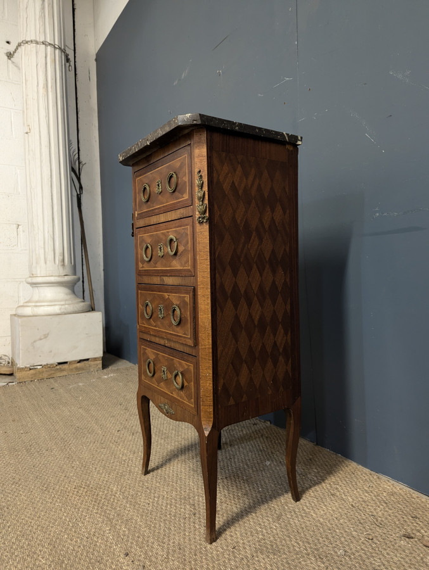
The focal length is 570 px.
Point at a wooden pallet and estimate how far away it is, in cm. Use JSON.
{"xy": [56, 369], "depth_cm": 288.2}
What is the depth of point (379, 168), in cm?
167.5
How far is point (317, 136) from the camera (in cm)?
186.3
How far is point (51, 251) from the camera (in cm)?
303.7
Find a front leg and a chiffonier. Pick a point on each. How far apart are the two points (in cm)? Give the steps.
Front leg: pixel (209, 479), depth ≈ 146.3 cm
Chiffonier: pixel (217, 282), depth ≈ 147.2 cm
Difference across the image ≈ 50.9 cm
Depth difference = 147.2 − 146.3 = 0.9 cm
Distance = √(difference across the image² + depth difference²) = √(50.9² + 0.9²) = 50.9 cm
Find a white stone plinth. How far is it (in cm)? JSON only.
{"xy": [56, 338], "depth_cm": 288.7}
